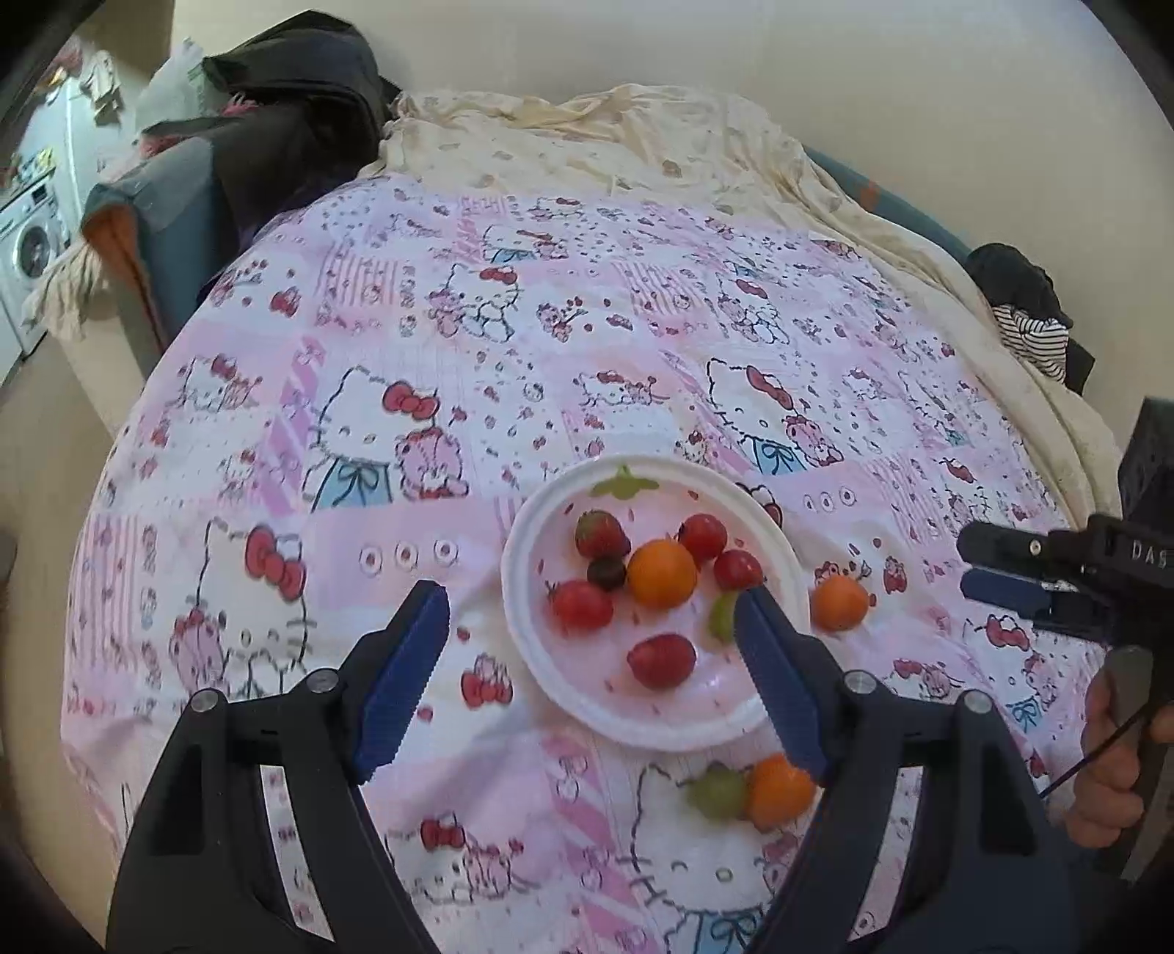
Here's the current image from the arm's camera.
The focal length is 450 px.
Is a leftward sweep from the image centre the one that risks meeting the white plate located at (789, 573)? no
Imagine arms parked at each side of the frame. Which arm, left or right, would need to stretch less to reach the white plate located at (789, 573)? right
